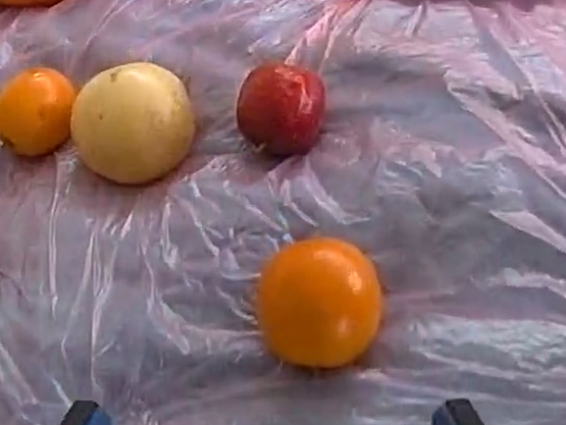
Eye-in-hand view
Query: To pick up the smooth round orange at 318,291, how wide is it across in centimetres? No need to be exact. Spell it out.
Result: four centimetres
